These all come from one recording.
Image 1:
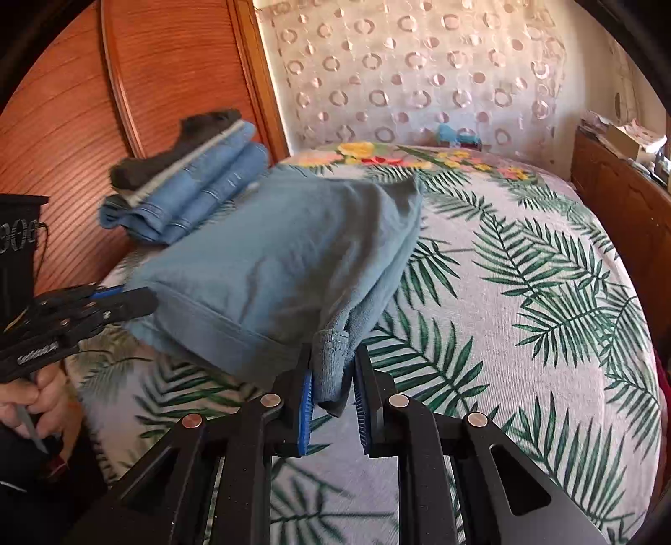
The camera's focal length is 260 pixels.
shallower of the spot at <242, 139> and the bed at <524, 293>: bed at <524, 293>
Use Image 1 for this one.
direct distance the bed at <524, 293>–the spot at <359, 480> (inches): 7.8
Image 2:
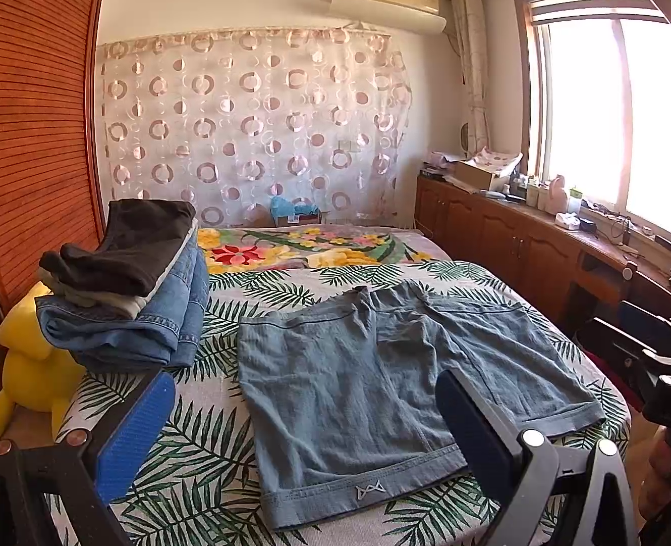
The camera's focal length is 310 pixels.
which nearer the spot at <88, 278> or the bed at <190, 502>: bed at <190, 502>
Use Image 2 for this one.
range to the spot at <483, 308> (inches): 18.5
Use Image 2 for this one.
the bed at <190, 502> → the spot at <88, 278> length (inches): 9.2
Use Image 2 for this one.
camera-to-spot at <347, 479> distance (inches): 8.3
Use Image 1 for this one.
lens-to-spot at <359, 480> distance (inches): 5.0
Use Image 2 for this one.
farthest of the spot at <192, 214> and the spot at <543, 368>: spot at <192, 214>
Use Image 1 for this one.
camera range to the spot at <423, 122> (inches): 64.5
